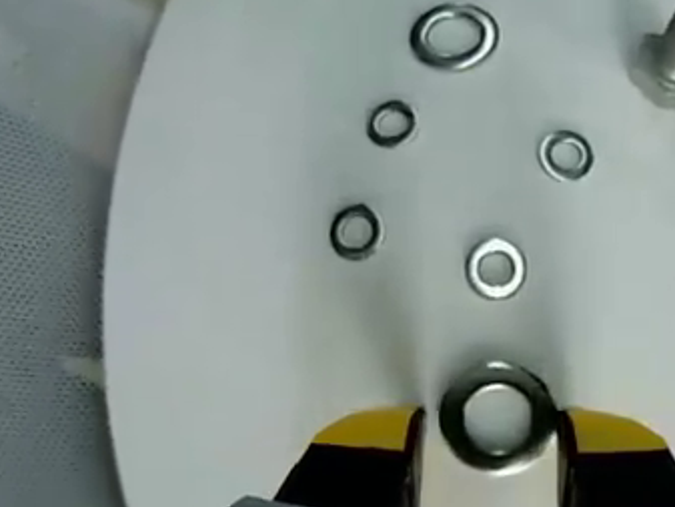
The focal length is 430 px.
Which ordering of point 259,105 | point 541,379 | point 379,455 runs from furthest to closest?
point 259,105
point 541,379
point 379,455

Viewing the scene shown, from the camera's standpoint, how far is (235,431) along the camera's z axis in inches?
5.80

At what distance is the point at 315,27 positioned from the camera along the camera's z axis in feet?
0.576

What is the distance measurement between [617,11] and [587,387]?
0.514 feet

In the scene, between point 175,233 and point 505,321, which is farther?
point 175,233

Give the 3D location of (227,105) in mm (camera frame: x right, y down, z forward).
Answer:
(-53, -64, 180)

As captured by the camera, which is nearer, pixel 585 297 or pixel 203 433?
pixel 585 297

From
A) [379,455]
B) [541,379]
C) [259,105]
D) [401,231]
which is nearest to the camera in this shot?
[379,455]

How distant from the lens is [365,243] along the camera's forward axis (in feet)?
0.474

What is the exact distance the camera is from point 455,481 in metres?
0.119

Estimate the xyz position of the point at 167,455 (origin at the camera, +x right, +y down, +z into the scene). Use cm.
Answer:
(-7.8, 8.3, 15.6)

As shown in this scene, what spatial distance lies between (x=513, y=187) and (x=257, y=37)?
0.462 ft

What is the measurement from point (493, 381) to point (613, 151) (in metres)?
0.091

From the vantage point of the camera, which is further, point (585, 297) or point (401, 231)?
point (401, 231)

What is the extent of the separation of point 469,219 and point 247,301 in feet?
0.279

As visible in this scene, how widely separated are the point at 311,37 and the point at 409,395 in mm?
153

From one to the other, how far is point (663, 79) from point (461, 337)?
0.118 metres

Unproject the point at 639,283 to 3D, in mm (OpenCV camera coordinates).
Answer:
(96, 11, 111)

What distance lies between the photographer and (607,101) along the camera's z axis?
0.413 ft

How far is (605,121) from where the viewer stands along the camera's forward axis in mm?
125

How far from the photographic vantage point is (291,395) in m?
0.143

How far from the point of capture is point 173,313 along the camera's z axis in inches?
6.55

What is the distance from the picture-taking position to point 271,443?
14.2 centimetres
